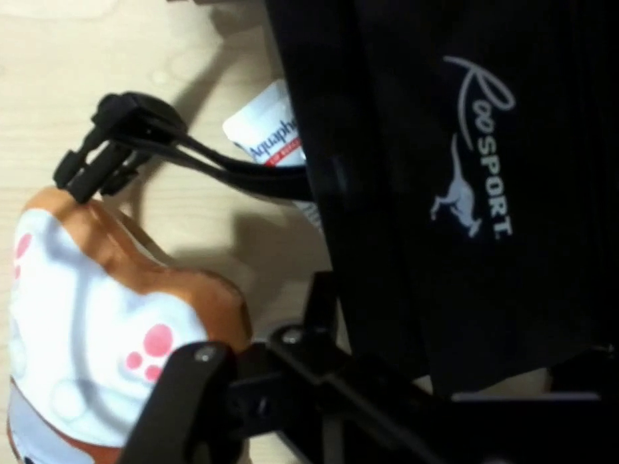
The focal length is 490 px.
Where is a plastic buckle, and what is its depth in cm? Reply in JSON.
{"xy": [135, 115], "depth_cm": 15.7}
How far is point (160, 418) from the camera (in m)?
0.09
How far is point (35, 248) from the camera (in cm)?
16.1
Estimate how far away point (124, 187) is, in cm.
19.1
